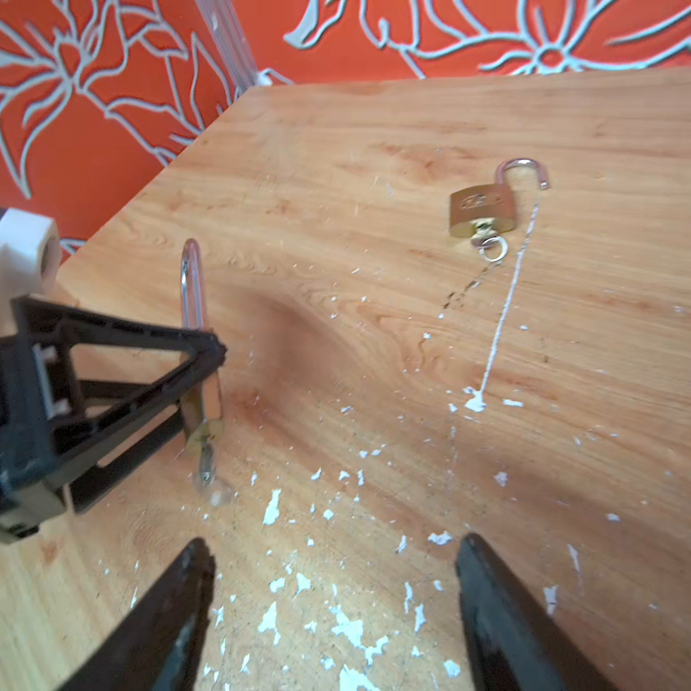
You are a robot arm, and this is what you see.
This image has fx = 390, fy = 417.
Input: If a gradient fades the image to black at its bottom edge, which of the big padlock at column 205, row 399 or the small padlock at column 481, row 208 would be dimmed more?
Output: the big padlock
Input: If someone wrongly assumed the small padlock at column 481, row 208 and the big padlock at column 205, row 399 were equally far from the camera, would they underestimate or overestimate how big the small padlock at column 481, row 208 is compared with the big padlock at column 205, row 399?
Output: underestimate
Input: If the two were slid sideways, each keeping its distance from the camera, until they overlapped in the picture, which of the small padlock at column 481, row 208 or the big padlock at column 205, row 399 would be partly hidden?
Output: the small padlock
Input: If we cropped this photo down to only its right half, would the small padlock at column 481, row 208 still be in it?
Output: yes
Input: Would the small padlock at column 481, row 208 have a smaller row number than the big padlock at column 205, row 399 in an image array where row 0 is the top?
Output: yes
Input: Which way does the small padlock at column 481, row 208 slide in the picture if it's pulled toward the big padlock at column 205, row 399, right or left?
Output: left
